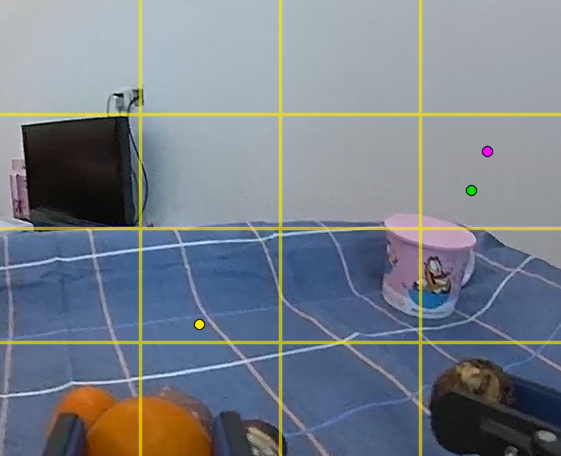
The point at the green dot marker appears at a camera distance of 1101 mm.
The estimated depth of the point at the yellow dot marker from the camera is 397 mm.
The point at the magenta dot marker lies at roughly 1063 mm from the camera.
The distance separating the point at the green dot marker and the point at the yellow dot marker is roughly 915 mm.
